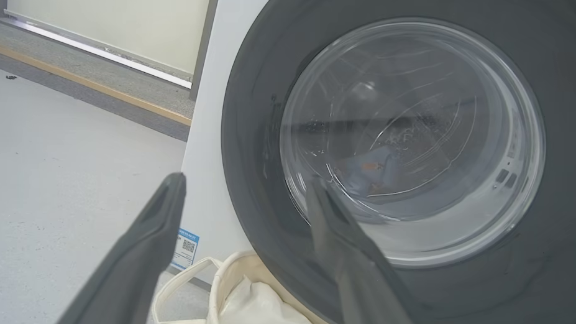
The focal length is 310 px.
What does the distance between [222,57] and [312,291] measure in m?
0.374

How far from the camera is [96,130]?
115.7cm

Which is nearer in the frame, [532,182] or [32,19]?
[532,182]

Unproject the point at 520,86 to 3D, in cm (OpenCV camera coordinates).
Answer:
(29.5, -9.7, 41.2)

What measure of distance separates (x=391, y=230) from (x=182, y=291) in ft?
1.494

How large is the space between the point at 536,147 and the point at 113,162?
3.633 feet

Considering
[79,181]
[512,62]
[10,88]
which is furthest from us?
[10,88]

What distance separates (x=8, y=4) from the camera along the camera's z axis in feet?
5.092

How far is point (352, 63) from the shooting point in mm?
454

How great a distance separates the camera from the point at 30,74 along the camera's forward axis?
4.397ft

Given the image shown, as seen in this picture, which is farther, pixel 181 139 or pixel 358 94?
pixel 181 139

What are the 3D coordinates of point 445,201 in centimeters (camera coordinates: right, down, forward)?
(24.7, 6.2, 51.4)

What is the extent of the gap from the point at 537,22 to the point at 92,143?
1241 mm

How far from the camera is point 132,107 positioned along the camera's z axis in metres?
1.276

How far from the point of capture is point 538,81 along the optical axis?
1.262 feet

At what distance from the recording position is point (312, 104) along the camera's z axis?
1.609 ft

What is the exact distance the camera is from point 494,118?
445 mm

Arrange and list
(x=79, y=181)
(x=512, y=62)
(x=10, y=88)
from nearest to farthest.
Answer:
(x=512, y=62)
(x=79, y=181)
(x=10, y=88)

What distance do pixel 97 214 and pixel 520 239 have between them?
3.000 feet

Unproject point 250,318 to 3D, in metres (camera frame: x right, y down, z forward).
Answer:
(-0.070, 0.283, 0.561)

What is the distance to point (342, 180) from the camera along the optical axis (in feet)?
1.887

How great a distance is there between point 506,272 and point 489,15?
1.125ft

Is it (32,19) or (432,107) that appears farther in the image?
(32,19)
